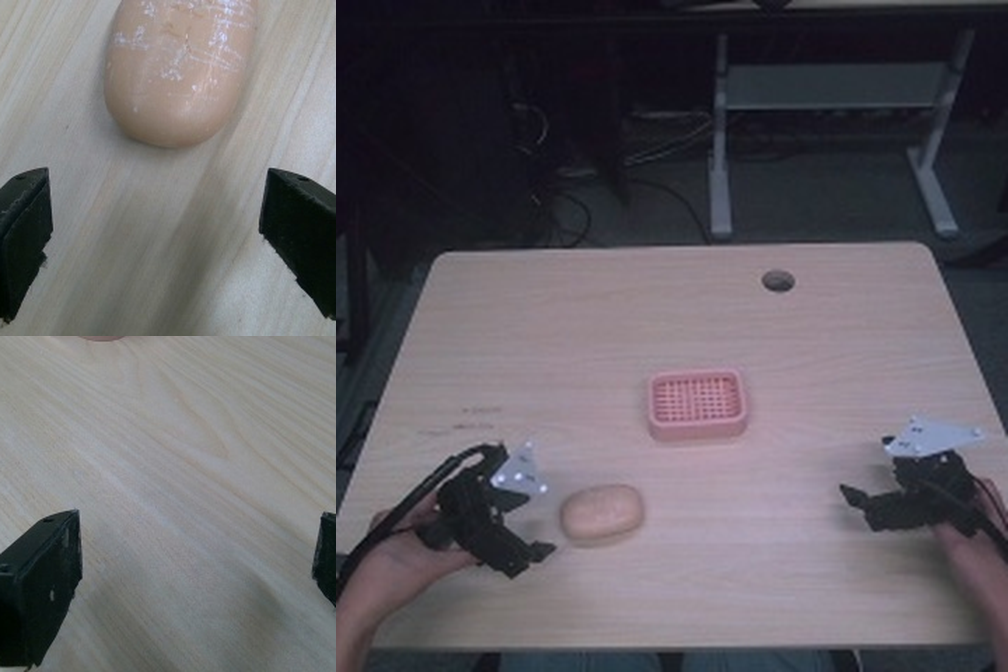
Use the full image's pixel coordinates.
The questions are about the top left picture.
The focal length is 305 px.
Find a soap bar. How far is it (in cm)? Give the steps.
Pixel: (179, 66)
Opposite edges: (105, 73), (244, 73)
Span in the image = 244 - 105 = 139 px
True span ≈ 5.5 cm
Depth = focal length · true span / span in the image = 305 · 5.5 / 139 = 12.1 cm
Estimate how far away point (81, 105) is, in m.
0.144
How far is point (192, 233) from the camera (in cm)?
13.3
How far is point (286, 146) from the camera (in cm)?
13.4
